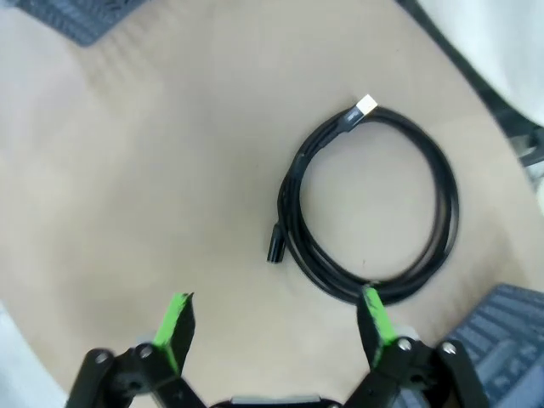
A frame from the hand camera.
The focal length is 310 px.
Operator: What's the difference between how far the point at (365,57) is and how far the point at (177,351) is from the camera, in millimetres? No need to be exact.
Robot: 152 mm
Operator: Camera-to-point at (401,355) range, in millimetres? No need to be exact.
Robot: 86 mm
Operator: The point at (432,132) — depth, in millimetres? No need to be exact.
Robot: 259 mm
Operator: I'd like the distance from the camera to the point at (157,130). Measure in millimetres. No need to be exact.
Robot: 266 mm
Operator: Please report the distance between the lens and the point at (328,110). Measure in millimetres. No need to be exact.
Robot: 262 mm
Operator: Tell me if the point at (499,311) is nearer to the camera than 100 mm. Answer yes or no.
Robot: no
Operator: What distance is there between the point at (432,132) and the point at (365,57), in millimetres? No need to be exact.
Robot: 95 mm
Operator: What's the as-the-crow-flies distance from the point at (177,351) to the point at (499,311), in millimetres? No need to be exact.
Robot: 280 mm
